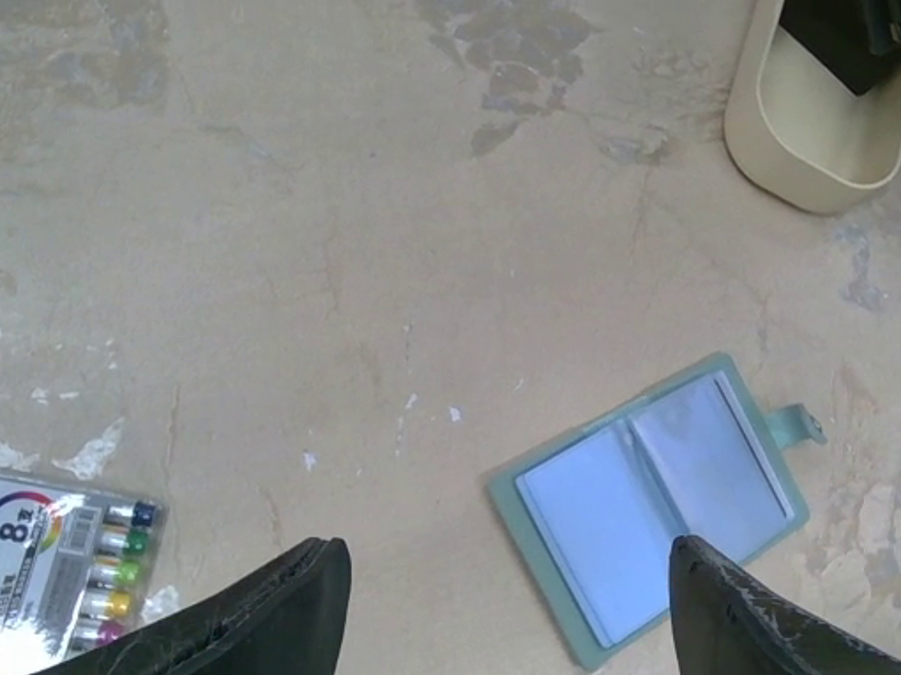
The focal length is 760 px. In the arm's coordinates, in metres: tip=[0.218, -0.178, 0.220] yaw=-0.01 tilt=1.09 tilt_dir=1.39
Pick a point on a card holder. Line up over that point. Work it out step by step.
Card holder: at (649, 508)
Going straight down, the gripper lands at: (381, 584)
Error right in the picture ≈ 0.132 m
Error up in the picture ≈ 0.039 m
Picture right, in the arm's axes = (cos(yaw), sin(yaw)) = (cos(-0.01), sin(-0.01)) = (1.000, -0.010)
Picture up, in the arm's axes = (-sin(yaw), cos(yaw)) = (0.010, 1.000)
Move = error right × picture right + error up × picture up = 0.132 × (1.000, -0.010) + 0.039 × (0.010, 1.000) = (0.132, 0.038) m
Goal = tip + move = (0.218, -0.178) + (0.132, 0.038) = (0.350, -0.140) m
Length of the move = √(0.132² + 0.038²) = 0.137 m
Lined up to begin with (within 0.02 m)? 0.137 ≥ 0.02, so no
